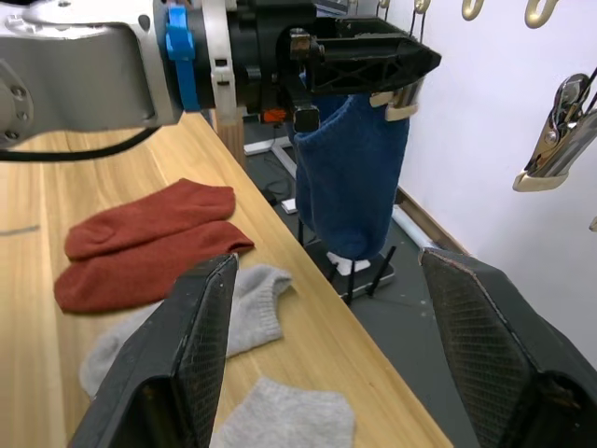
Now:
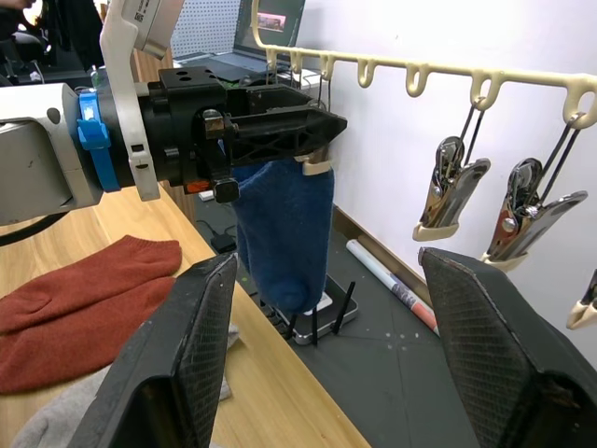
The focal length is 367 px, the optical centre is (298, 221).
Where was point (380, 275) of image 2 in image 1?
[419, 243]
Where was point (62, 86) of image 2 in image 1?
[156, 5]
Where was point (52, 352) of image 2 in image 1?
[118, 280]
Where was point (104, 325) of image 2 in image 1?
[163, 261]
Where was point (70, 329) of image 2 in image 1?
[133, 261]
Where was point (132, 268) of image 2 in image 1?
[189, 210]
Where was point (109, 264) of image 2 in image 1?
[167, 205]
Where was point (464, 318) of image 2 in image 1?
on the gripper
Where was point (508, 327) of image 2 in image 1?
on the gripper
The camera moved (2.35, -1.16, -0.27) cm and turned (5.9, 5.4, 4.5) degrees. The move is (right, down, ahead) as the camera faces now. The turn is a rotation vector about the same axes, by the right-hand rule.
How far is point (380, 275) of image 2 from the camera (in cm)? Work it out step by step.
Match in image 1: (419, 243)
Lens distortion: small
Without the rotation = (419, 243) rotated by (-5.9, -5.4, -4.5) degrees = (386, 272)
Disparity in x = 386 - 380 = 6 px, too small to triangulate
Depth by eye ~ 121.5 cm
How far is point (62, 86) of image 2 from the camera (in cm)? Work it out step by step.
Match in image 1: (156, 5)
Lens distortion: small
Without the rotation = (156, 5) rotated by (-5.9, -5.4, -4.5) degrees = (108, 58)
Disparity in x = 108 - 62 = 46 px
Pixels from centre = 108 - 298 = -190 px
Depth = (focal length * move right - pixels from centre * move ahead) / disparity = (367 * 2.35 - (-190) * (-0.27)) / 46 = (862.45 - 51.3) / 46 = 811.15 / 46 = 17.6 cm
